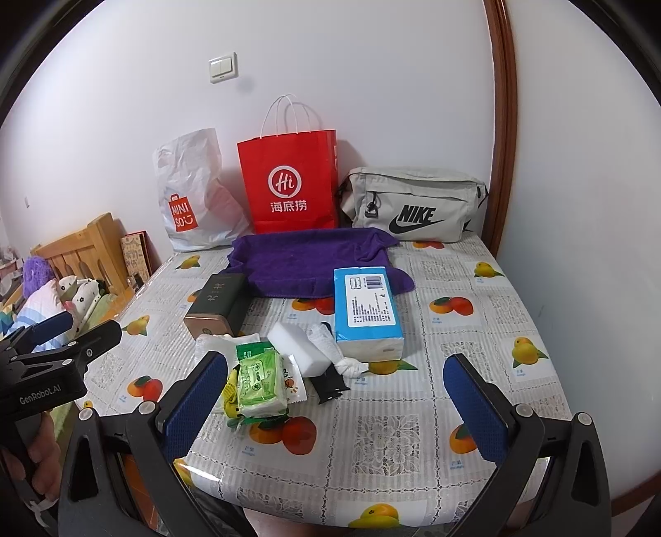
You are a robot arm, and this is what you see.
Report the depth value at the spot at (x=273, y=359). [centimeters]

28.0

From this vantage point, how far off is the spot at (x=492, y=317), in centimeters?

39.3

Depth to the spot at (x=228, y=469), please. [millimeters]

218

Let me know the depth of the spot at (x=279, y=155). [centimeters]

54.2

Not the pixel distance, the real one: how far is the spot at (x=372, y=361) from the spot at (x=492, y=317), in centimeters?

24.0

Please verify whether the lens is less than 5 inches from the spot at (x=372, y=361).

No

